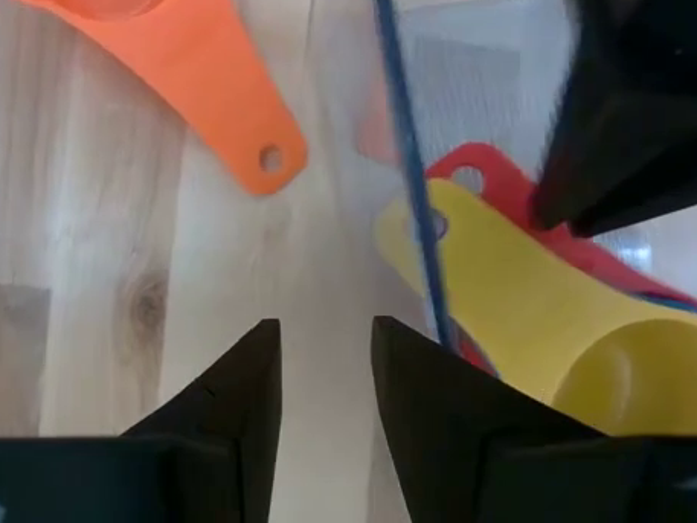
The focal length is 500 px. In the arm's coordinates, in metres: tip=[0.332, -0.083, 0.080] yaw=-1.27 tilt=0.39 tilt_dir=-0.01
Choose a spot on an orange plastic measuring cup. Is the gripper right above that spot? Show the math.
Orange plastic measuring cup: at (159, 17)
Where the gripper would land: (279, 308)
Error right in the picture ≈ -0.043 m
Error up in the picture ≈ 0.098 m
Picture right, in the arm's axes = (cos(yaw), sin(yaw)) = (cos(-1.27), sin(-1.27)) = (0.296, -0.955)
Picture up, in the arm's axes = (-sin(yaw), cos(yaw)) = (0.955, 0.296)
Move = error right × picture right + error up × picture up = -0.043 × (0.296, -0.955) + 0.098 × (0.955, 0.296) = (0.081, 0.070) m
Goal = tip + move = (0.332, -0.083) + (0.081, 0.070) = (0.413, -0.013) m
Length of the move = √(0.081² + 0.070²) = 0.107 m
Lined up (within 0.02 m)? 0.107 ≥ 0.02, so no
